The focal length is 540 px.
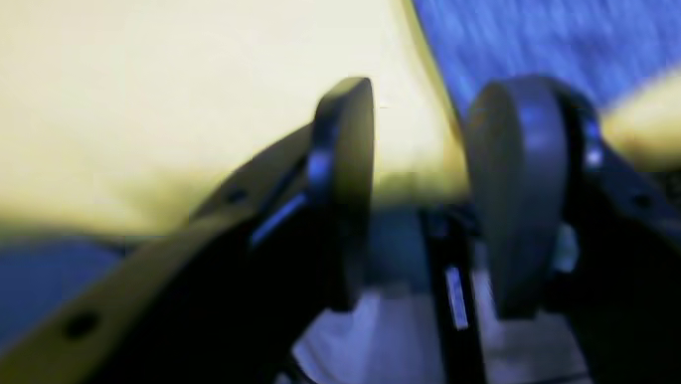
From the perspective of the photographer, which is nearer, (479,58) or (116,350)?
(116,350)

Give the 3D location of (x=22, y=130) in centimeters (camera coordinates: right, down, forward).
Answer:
(-7.9, -1.6, 15.6)

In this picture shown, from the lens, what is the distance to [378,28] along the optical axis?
15.7 centimetres

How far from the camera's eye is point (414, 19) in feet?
0.515

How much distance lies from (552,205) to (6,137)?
0.454ft

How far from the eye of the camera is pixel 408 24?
0.157m

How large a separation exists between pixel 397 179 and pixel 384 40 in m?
0.042

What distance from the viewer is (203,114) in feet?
0.520

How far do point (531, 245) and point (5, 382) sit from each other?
71 mm

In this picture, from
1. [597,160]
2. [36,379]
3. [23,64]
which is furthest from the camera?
[23,64]

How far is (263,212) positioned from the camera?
88 millimetres

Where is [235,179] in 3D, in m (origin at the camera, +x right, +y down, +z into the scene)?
(-0.017, -0.002, 0.097)

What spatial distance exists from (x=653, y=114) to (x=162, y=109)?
5.95 inches

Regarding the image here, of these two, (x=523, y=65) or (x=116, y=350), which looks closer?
(x=116, y=350)

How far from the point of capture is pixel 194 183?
0.525 feet

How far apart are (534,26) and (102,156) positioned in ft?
0.420

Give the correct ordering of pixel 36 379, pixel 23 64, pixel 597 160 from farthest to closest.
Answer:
pixel 23 64, pixel 597 160, pixel 36 379

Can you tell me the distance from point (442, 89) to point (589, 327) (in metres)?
0.089

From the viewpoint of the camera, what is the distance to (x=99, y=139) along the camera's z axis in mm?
157

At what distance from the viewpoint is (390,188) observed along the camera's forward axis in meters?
0.166

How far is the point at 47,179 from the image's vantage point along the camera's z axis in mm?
157

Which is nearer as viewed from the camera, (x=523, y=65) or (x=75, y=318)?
(x=75, y=318)

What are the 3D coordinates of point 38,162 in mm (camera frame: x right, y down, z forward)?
(-75, -8, 157)
